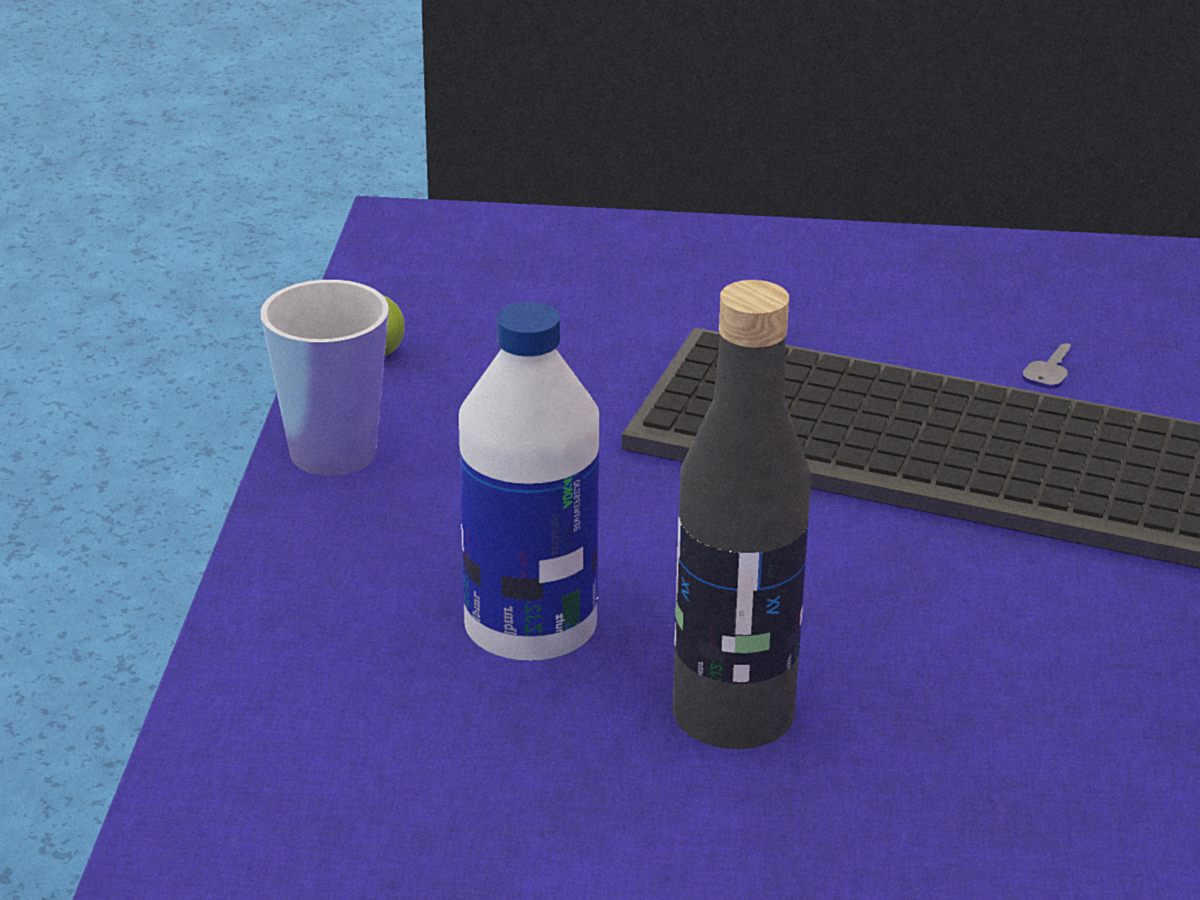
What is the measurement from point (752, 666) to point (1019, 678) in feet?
0.517

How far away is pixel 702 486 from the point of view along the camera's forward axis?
106.5 centimetres

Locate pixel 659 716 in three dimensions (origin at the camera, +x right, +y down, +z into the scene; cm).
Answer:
(2.9, 13.0, 115.4)

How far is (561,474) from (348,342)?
19.7 centimetres

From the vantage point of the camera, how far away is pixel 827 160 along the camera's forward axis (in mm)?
1969

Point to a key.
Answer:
(1048, 370)

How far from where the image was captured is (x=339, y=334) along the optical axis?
52.84 inches

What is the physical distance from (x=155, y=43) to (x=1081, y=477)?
7.934 feet

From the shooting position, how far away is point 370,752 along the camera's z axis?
1.129m

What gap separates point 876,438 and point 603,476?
15.6 cm

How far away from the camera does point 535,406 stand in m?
1.123

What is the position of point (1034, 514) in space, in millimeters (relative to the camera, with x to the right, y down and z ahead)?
(235, 35, 1281)

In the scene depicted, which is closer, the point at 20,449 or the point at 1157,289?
the point at 1157,289

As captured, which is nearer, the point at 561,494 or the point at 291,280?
the point at 561,494

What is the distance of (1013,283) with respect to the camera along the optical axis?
1529mm

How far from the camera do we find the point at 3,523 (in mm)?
2417

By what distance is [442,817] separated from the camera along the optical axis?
3.577 ft
